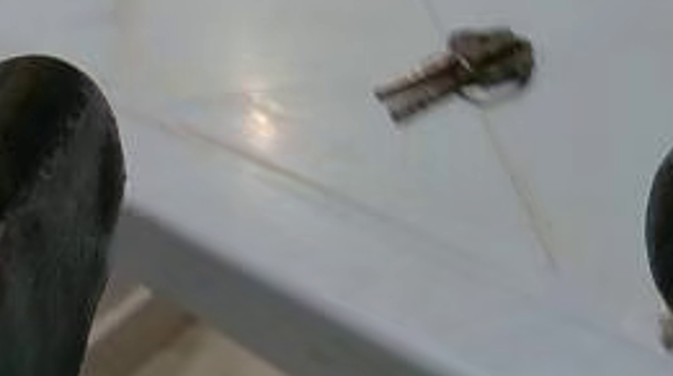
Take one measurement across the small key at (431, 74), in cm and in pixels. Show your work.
Physical size ≈ 5.2 cm
Endpoints: (374, 91), (533, 46)
Size in pixels = √((533 − 374)² + (91 − 46)²) = 165 px
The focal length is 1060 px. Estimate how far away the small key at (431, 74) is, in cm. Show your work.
Distance from the camera = focal length × physical size ÷ size in pixels = 1060 × 5.2 ÷ 165 = 33.4 cm
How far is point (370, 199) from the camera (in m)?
0.29
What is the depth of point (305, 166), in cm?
31.1
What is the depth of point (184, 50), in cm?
38.1
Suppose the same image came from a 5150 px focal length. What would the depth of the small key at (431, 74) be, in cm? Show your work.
Distance from the camera = focal length × physical size ÷ size in pixels = 5150 × 5.2 ÷ 165 = 162.3 cm
